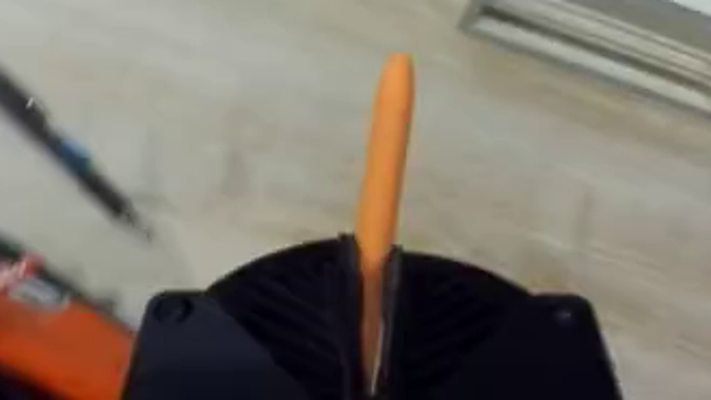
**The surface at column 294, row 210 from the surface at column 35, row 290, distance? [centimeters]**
approx 15.3 centimeters

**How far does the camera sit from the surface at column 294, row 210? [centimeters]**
44.8 centimeters from the camera.

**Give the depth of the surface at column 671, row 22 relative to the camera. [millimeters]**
The depth is 476 millimeters.

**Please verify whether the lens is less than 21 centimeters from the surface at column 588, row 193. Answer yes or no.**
No

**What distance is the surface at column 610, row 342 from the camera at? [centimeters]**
Around 45.6 centimeters.

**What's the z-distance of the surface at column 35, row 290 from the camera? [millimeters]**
The camera is 339 millimeters from the surface at column 35, row 290.

